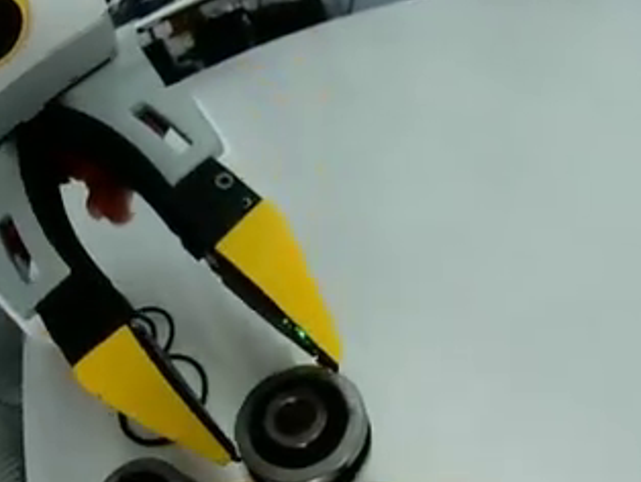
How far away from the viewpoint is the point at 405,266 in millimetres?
189

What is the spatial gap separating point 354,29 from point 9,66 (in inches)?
21.05

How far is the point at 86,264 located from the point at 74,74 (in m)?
0.061

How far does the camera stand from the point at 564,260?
0.168 meters

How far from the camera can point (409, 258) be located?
0.629 ft

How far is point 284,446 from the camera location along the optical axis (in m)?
0.115

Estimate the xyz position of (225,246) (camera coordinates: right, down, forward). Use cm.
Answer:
(-2.5, 0.1, 11.4)

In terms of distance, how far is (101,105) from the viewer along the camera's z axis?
0.394 feet

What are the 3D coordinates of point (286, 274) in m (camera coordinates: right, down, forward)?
(-0.009, 0.009, 0.115)

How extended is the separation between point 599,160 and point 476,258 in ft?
0.386

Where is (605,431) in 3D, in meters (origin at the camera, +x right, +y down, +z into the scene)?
(0.095, 0.061, 0.109)

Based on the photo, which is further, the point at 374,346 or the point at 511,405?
the point at 374,346

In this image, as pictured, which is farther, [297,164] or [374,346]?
[297,164]

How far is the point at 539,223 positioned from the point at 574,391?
9.0cm

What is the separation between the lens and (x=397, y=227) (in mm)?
210

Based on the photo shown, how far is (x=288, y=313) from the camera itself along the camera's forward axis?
113mm

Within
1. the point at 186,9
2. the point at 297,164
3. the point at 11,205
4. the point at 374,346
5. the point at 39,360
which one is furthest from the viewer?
the point at 186,9

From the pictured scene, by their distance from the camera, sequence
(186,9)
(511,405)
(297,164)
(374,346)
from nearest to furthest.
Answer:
1. (511,405)
2. (374,346)
3. (297,164)
4. (186,9)

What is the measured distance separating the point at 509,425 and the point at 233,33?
12.044ft

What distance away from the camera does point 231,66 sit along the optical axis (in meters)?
0.545

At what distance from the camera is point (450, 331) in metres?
0.157

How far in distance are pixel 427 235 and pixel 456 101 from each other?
158 millimetres

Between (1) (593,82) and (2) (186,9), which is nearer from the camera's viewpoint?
(1) (593,82)
